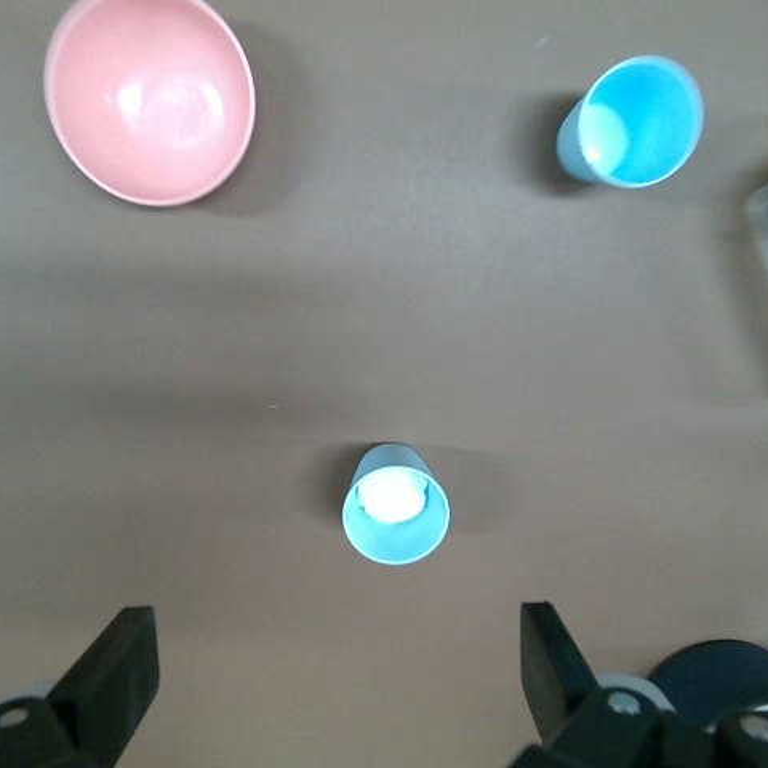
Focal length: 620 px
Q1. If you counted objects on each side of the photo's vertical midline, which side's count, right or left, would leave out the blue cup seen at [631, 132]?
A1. left

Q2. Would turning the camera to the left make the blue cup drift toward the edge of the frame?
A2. yes

